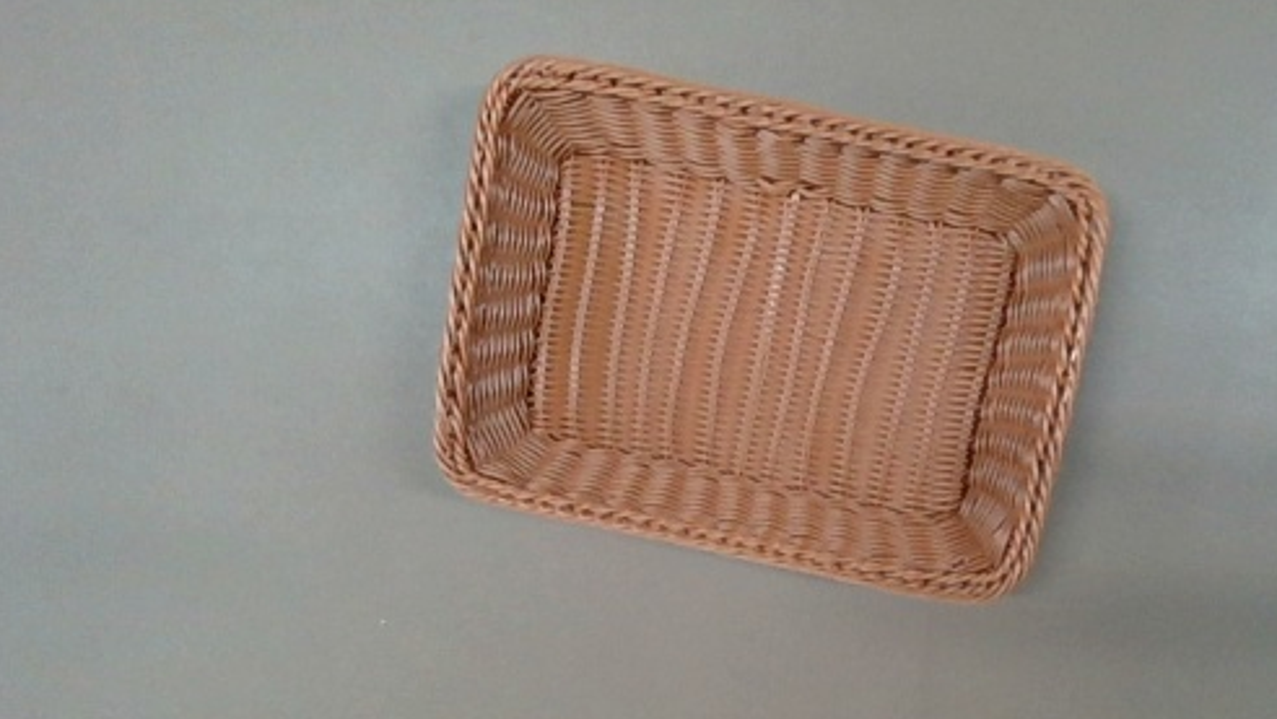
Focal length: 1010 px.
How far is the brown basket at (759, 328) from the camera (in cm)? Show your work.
Physical size: about 34.4 cm
Edge pixels: (457, 263), (1071, 395)
Apparent size = sqrt((1071 - 457)^2 + (395 - 263)^2) = 628 px
Distance = focal length * physical size / apparent size = 1010 * 34.4 / 628 = 55.3 cm
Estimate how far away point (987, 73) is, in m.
0.582
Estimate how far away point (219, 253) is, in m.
0.612
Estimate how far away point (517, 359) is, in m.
0.604
